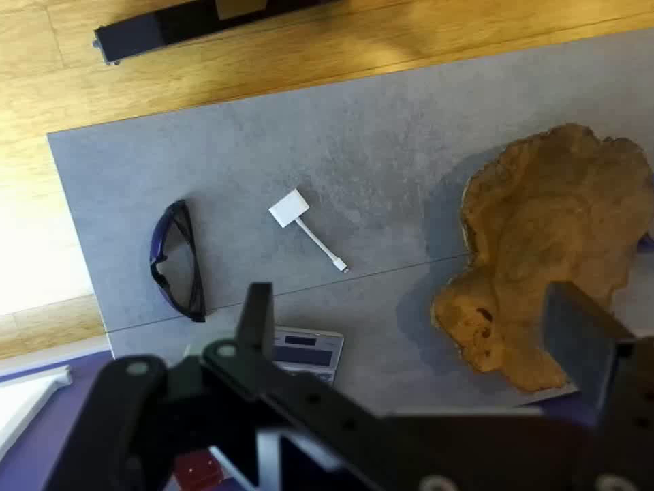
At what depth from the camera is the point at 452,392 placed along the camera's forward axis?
656mm

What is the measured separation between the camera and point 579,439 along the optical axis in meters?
0.09

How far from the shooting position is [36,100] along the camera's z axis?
119.2cm

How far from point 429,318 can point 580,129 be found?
0.892 ft

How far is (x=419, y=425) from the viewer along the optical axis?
0.307ft

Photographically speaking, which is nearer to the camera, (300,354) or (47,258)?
(300,354)

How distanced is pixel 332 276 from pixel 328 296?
0.082 ft

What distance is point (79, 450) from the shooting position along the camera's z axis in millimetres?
84

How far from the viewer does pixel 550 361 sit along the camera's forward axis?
63.9cm

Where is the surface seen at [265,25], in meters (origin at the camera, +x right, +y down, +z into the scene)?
(-0.155, -0.550, 1.249)

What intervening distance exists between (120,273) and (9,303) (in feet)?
3.09

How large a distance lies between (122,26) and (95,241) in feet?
2.45

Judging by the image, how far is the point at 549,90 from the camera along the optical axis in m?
0.59

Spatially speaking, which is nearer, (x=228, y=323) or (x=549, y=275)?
(x=228, y=323)

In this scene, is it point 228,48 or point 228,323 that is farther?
point 228,48

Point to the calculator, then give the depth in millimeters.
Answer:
(310, 354), 592 millimeters

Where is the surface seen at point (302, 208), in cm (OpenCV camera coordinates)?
(-2.7, -4.2, 56.0)

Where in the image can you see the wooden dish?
[555, 226]

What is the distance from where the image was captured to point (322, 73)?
1300 millimetres
